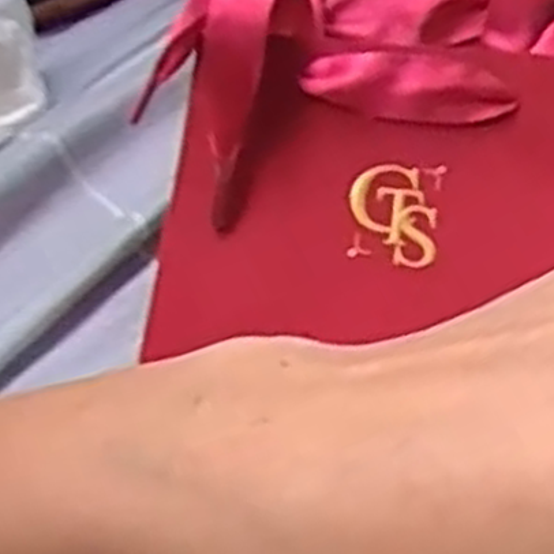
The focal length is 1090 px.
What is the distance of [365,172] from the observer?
32.9cm

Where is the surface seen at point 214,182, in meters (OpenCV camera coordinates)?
(-0.019, -0.029, 0.338)

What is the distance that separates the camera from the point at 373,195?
1.073ft

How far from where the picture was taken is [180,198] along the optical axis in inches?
13.78

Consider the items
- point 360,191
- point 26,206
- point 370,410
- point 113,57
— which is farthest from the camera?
point 113,57

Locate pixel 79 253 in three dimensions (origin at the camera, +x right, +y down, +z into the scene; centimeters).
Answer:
(-6.9, -0.9, 39.4)

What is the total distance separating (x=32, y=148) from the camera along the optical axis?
41.8cm

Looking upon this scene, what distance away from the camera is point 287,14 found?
0.33 m

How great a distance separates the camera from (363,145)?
1.080 ft

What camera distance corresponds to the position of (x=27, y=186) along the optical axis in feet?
1.31

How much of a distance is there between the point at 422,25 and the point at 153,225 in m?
0.11

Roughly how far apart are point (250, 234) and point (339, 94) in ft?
0.17

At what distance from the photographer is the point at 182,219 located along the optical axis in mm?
353

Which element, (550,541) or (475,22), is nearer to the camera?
(550,541)

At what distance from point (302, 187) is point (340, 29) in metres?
0.06

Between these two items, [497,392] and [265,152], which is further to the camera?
[265,152]

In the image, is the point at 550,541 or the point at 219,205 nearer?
the point at 550,541

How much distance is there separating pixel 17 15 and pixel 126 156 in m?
0.08

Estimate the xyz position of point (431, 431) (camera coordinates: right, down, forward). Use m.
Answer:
(0.020, 0.020, 0.141)

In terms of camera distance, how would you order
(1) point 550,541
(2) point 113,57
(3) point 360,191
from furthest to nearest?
(2) point 113,57 > (3) point 360,191 > (1) point 550,541

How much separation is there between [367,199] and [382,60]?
1.70 inches

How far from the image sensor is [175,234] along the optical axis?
1.163 feet
